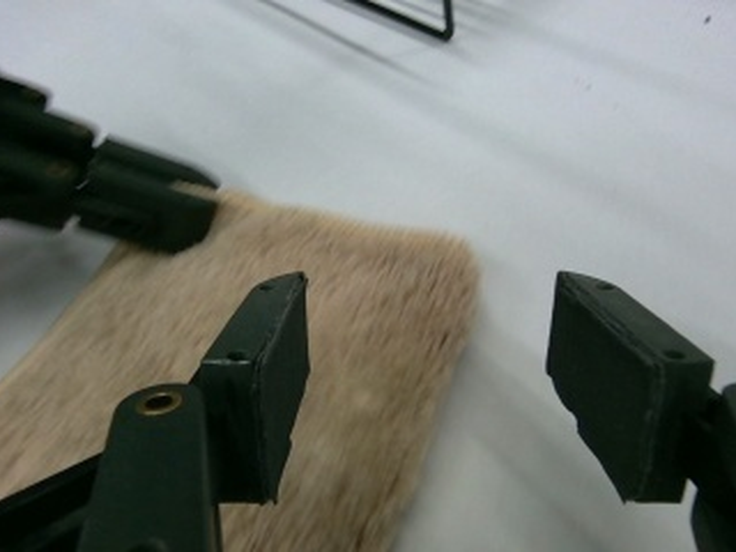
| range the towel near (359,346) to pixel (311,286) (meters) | 0.03 |
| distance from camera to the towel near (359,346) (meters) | 0.15 |
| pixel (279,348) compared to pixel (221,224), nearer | pixel (279,348) |
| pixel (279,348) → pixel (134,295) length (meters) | 0.11 |
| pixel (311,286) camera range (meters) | 0.16 |
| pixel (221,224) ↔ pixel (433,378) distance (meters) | 0.09 |
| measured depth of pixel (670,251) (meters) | 0.15 |
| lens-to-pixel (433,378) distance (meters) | 0.14 |
